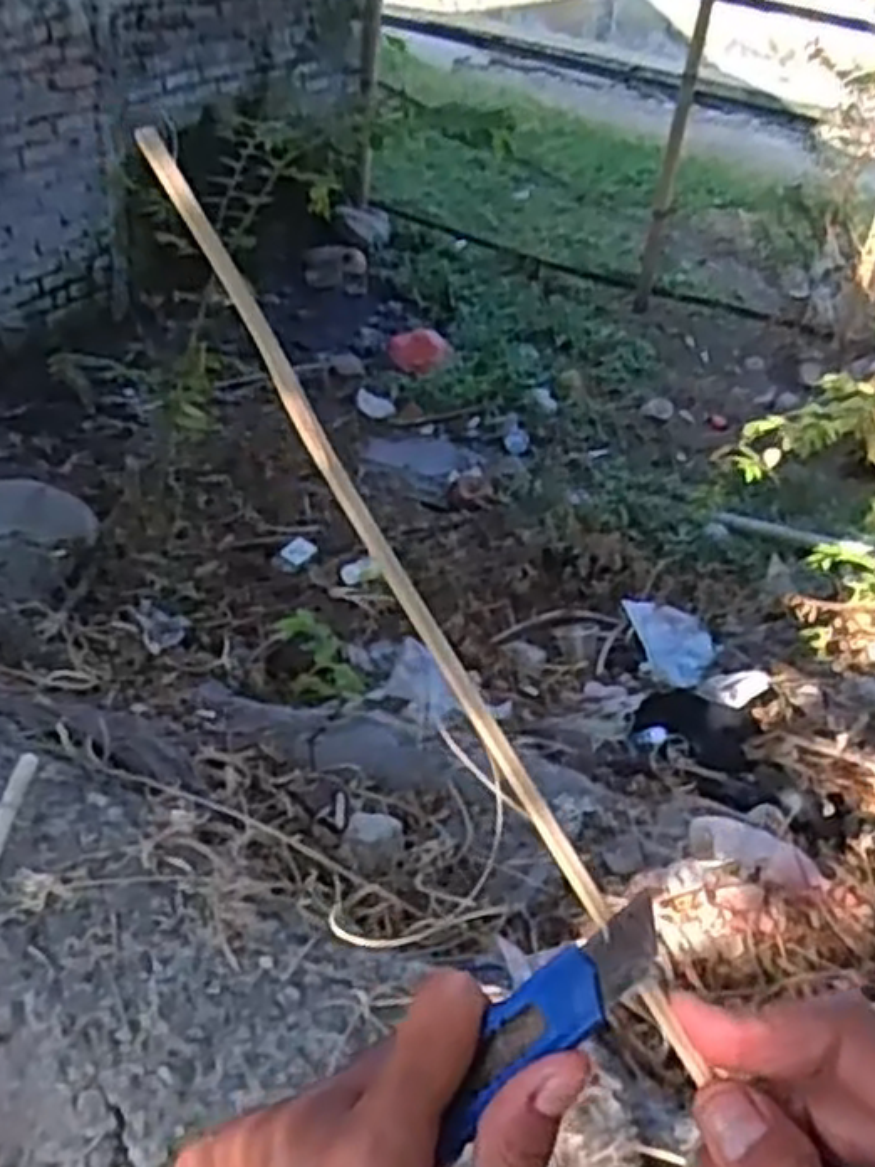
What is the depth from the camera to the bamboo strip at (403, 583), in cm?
33.8
